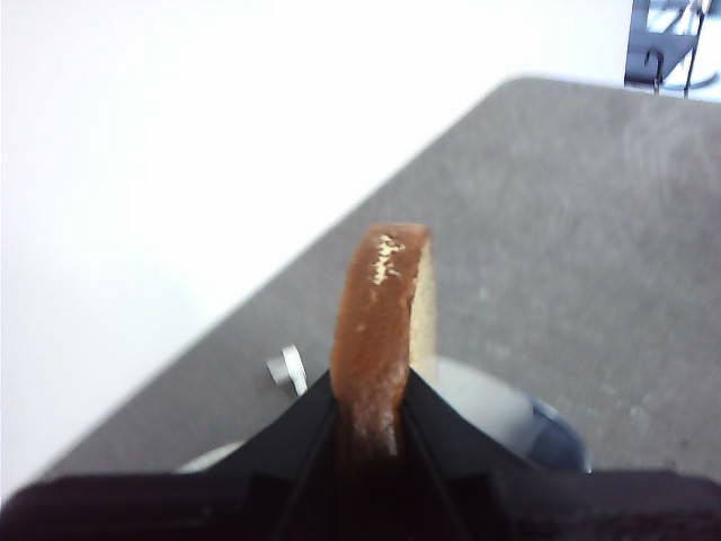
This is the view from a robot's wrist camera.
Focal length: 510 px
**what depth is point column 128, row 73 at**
about 20.5 inches

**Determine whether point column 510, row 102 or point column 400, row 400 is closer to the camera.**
point column 400, row 400

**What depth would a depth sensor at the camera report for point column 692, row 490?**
about 2.2 inches

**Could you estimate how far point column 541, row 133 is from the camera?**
about 34.5 inches

